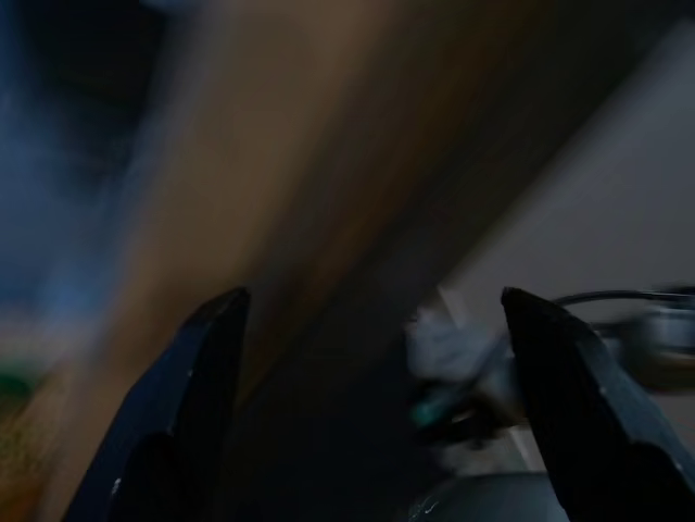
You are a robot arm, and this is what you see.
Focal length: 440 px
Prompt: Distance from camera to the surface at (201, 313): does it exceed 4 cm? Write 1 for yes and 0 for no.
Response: 1

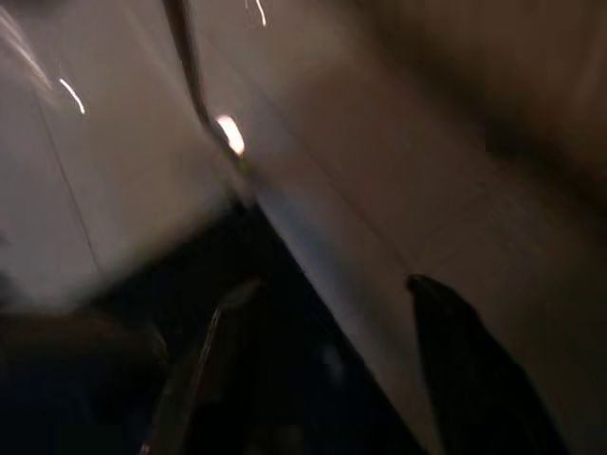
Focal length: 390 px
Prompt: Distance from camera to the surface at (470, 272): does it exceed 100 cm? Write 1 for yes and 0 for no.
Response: 0

